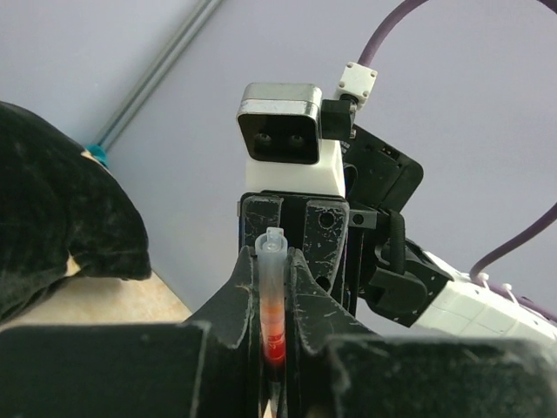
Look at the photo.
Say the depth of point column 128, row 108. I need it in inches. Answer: Its depth is about 33.0 inches.
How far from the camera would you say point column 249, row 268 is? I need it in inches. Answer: 4.6 inches, roughly.
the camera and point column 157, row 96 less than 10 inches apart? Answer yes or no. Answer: No
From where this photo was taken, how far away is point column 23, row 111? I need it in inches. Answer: Estimated at 19.6 inches.
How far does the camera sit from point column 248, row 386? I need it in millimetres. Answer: It's about 77 millimetres away.
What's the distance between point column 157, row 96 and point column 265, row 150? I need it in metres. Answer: About 0.717 metres apart.
